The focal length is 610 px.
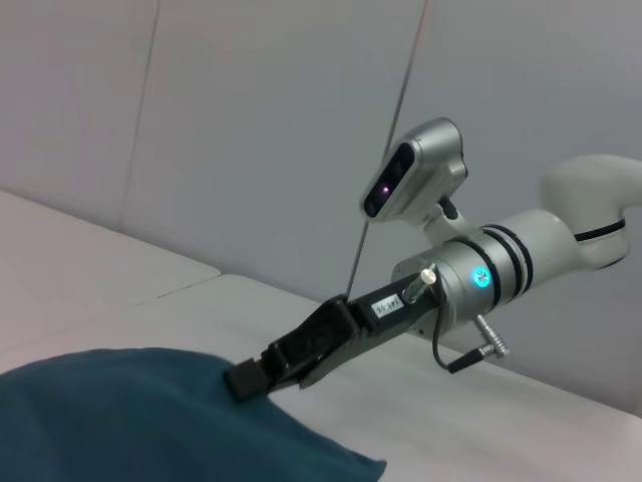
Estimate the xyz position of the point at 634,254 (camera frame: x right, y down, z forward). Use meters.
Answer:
(0.400, 0.011, 0.771)

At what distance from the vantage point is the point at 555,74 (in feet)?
2.52

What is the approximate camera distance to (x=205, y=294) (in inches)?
31.41

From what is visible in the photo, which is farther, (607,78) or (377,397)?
(607,78)

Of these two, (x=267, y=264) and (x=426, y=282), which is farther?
(x=267, y=264)

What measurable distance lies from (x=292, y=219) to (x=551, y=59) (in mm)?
402

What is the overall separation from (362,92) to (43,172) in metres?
0.55

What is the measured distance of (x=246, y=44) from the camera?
0.89 m

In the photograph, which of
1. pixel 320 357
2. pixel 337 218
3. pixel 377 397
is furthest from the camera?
pixel 337 218

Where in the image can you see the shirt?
(120, 423)

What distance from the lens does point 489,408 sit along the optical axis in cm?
67.2

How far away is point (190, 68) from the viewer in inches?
36.19

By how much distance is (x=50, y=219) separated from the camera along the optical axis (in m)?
0.95

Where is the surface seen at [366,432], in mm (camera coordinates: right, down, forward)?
(47, 166, 545)

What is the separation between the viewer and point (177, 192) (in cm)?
95.1

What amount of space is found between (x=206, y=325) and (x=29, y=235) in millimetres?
322

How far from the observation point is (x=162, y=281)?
802 mm

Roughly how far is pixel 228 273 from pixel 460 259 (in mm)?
524
